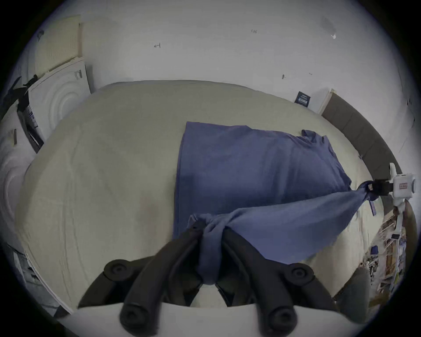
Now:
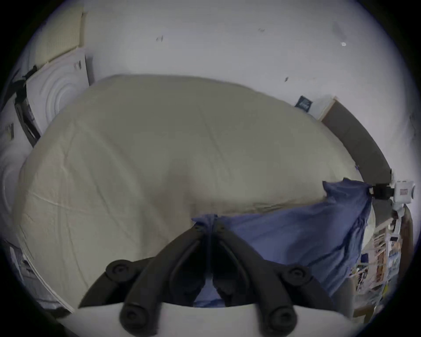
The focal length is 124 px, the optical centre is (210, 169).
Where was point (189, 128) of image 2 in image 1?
[192, 127]
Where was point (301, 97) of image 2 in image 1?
[299, 92]
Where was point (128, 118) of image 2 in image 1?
[131, 121]
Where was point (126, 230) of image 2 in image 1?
[133, 228]
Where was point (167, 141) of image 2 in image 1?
[170, 140]
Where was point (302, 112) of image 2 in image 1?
[301, 107]
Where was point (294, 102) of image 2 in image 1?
[293, 98]
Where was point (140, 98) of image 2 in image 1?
[141, 102]
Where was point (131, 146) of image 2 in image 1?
[135, 147]
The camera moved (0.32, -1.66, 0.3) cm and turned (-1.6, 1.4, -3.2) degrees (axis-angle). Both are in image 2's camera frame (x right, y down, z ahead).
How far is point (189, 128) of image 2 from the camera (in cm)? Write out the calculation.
Same point in image 1: (192, 127)
Lens distortion: small
With the camera's turn undone = (192, 127) rotated by (1.6, -1.4, 3.2) degrees = (191, 122)
Parallax in y = 122 - 128 = -6 px, too small to triangulate
Depth ≈ 32.6 cm
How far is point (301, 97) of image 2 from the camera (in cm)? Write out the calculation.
Same point in image 1: (299, 92)
Lens distortion: too large to triangulate
Depth ≈ 80.0 cm
